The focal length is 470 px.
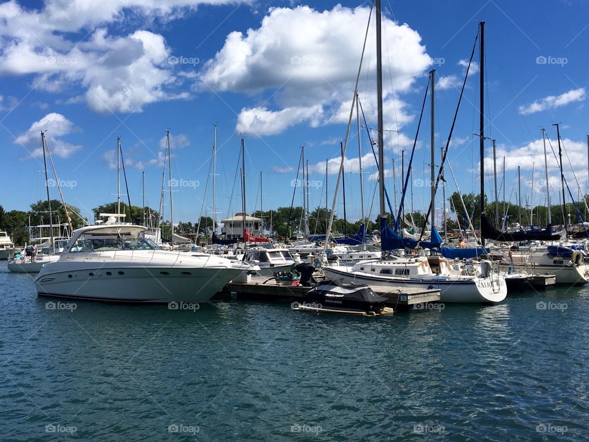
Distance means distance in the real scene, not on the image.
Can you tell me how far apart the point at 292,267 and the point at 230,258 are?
6.76m

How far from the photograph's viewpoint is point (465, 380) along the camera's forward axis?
13211mm

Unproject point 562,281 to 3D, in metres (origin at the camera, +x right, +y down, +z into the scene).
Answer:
(18.31, 4.12, 32.12)

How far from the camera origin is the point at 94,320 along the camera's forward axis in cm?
2205

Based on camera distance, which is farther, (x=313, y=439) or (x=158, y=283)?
(x=158, y=283)

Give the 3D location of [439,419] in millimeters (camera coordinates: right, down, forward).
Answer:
(3310, 4528, 10742)

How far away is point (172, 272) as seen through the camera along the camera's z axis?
78.9ft

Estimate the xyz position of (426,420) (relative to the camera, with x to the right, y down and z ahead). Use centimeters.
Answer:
(300, 454, 1073)

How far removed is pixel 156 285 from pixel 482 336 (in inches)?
621

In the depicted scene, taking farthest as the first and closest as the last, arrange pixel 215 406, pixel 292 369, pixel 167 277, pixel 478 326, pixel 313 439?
pixel 167 277 → pixel 478 326 → pixel 292 369 → pixel 215 406 → pixel 313 439

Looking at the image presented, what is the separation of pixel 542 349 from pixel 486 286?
829cm

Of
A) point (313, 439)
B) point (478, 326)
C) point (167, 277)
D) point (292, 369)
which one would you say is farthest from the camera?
point (167, 277)

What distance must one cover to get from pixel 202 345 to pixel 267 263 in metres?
17.9

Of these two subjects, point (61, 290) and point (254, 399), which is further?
point (61, 290)

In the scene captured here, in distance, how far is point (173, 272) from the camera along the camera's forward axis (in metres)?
24.0

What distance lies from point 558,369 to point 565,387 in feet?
5.53

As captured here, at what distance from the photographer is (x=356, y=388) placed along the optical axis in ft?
41.4

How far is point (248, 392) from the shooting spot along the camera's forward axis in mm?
12484

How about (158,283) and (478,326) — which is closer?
(478,326)

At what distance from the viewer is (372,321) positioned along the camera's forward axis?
68.5 ft

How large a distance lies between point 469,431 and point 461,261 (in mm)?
20852

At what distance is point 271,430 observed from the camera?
406 inches

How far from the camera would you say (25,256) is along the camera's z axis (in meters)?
56.4
